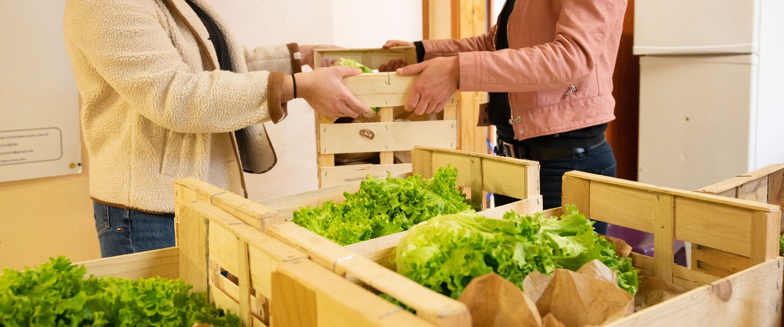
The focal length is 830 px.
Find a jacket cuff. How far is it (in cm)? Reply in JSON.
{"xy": [276, 97], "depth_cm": 172.1}
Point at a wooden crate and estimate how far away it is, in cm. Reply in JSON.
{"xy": [381, 130], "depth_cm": 181.6}
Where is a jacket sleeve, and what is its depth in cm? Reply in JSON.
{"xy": [459, 44], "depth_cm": 219.6}
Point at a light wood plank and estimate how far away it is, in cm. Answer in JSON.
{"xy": [676, 192], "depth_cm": 126.3}
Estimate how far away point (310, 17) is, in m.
2.737
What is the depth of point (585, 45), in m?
1.740
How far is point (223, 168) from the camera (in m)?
1.913
